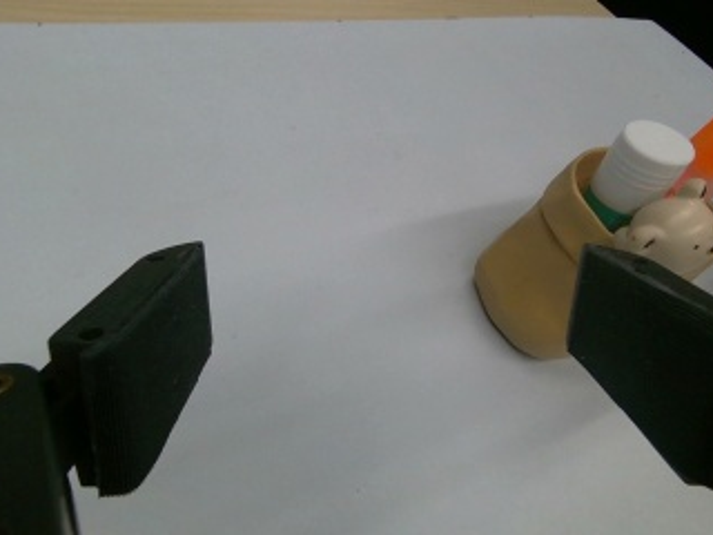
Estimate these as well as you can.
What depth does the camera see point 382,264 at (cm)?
25

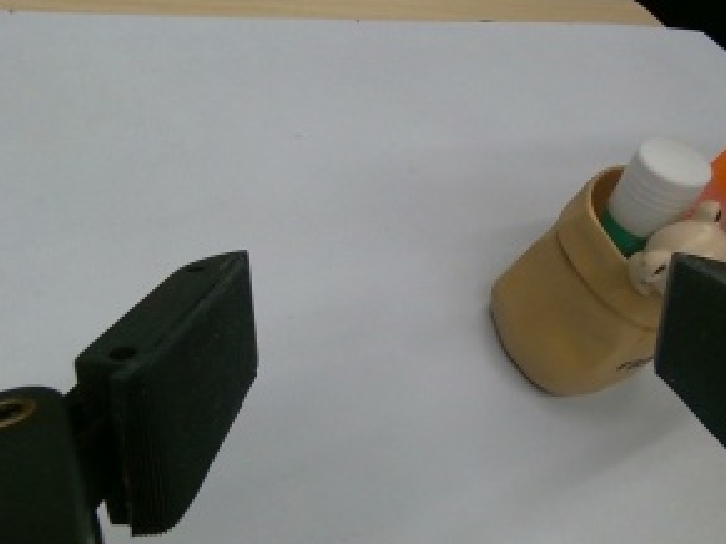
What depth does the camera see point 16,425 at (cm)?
7

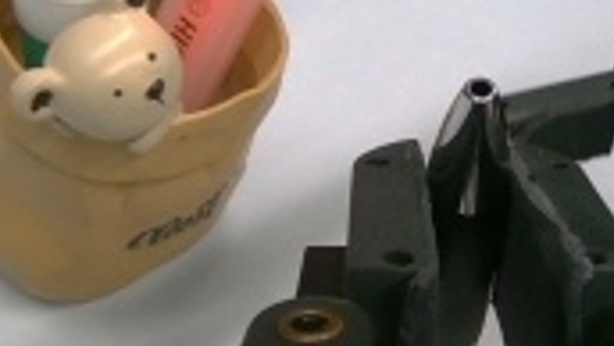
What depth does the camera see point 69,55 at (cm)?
16

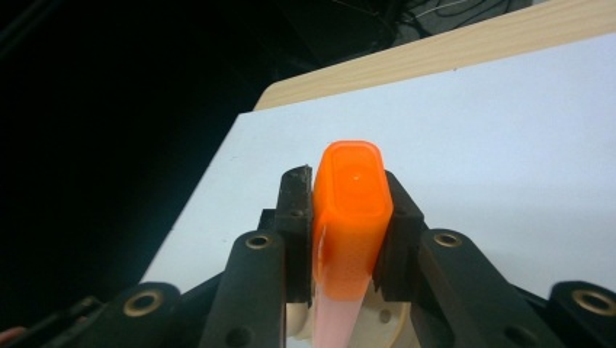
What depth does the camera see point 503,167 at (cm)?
24

